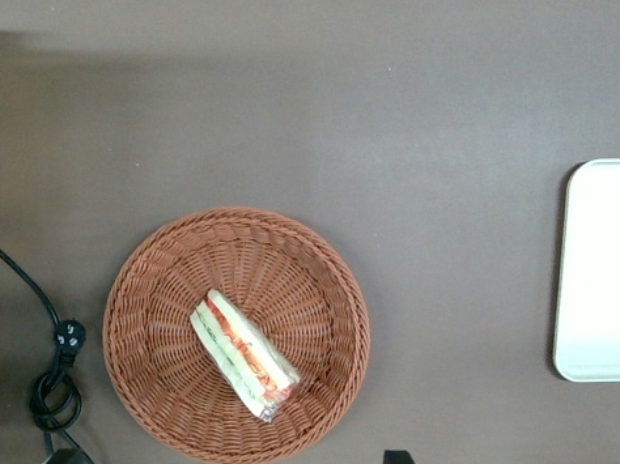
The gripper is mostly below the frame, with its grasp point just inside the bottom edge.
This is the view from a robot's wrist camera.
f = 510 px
Is the separation between the sandwich and the tool tip below 20 cm? True or false? False.
